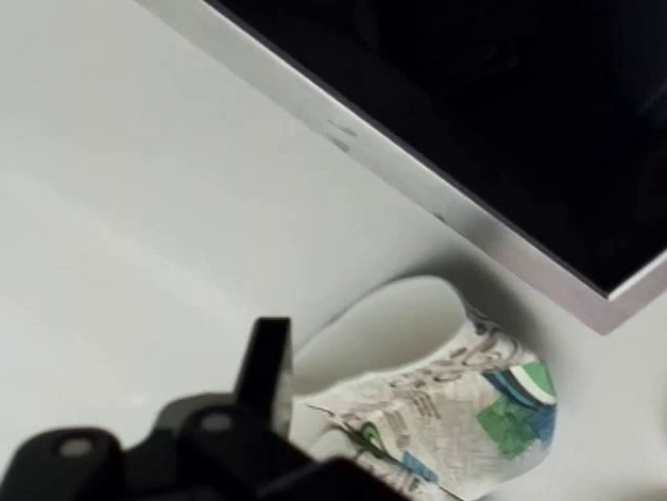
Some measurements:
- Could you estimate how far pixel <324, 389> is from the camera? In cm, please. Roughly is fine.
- About 36cm.
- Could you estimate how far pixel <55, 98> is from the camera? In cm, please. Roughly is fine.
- About 32cm.
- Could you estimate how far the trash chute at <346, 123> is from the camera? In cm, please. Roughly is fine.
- About 32cm.
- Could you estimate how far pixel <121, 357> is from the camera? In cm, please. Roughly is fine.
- About 41cm.
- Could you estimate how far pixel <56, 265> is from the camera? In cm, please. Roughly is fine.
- About 37cm.
